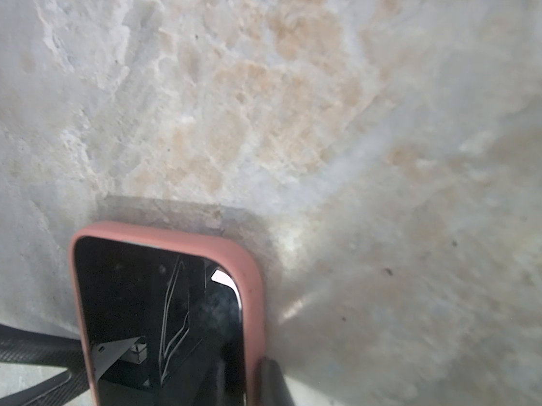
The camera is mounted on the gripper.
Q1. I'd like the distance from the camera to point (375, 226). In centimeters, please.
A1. The depth is 8.2cm.

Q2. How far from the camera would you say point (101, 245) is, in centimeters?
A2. Looks like 10.5cm.

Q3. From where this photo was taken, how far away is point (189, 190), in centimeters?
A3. 10.0cm, roughly.

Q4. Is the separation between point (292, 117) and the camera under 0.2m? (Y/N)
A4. Y

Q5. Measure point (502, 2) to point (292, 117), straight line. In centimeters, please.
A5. Somewhere around 4.5cm.

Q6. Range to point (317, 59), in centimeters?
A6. Maybe 7.8cm.

